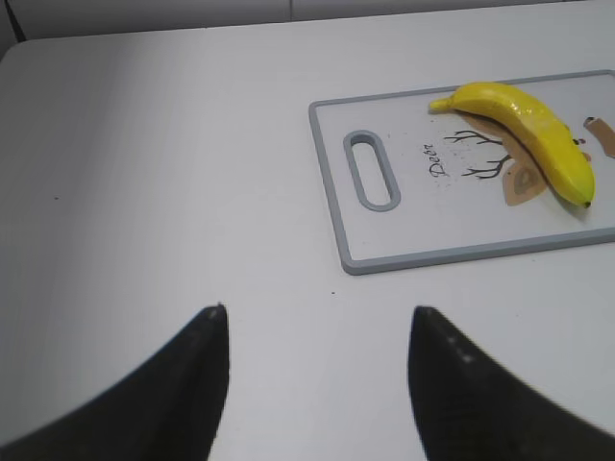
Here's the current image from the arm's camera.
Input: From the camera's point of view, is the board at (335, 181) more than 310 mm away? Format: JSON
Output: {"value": true}
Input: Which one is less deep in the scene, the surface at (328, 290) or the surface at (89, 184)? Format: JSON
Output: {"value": "surface at (328, 290)"}
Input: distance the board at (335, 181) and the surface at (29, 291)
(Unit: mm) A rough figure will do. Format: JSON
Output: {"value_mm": 280}
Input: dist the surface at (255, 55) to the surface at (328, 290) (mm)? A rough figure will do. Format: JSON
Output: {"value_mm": 359}
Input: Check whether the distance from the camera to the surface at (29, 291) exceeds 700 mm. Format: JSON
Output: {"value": false}
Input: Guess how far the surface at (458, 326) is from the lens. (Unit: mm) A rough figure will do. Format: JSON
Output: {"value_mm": 362}
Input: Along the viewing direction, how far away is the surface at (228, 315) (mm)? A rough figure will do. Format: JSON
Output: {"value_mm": 372}
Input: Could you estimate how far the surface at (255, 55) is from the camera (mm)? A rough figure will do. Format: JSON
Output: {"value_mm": 608}
